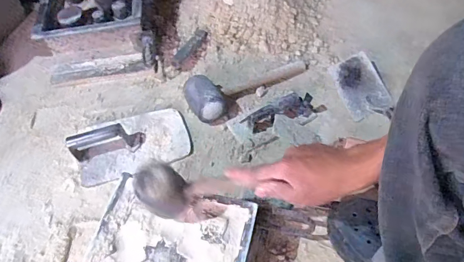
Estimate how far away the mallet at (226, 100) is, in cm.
82.4
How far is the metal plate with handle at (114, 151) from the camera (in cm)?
75.8
